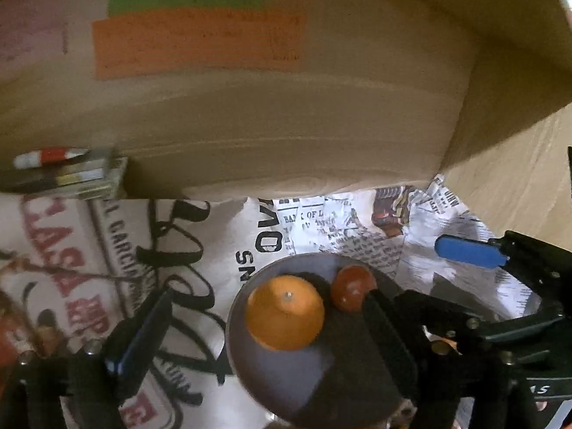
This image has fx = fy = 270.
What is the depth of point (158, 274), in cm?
22.2
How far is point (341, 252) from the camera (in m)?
0.35
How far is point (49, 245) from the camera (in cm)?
14.6
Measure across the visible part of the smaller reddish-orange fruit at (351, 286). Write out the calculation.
Real span: about 5.0 cm
Edges: (337, 308), (366, 266)
Span in pixels = sqrt((366 - 337)^2 + (308 - 266)^2) = 51 px
